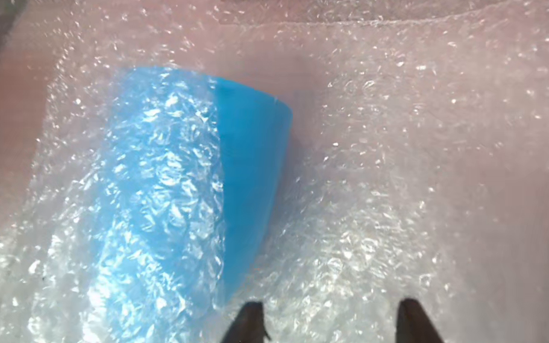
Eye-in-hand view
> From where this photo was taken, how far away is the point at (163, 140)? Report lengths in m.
About 0.163 m.
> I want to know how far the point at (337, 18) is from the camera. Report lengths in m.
About 0.228 m.
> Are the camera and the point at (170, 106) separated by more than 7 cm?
Yep.
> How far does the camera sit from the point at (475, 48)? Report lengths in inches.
About 7.4 in.
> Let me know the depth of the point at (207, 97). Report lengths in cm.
About 16.5 cm.
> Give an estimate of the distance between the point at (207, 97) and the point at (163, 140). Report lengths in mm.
About 22 mm.
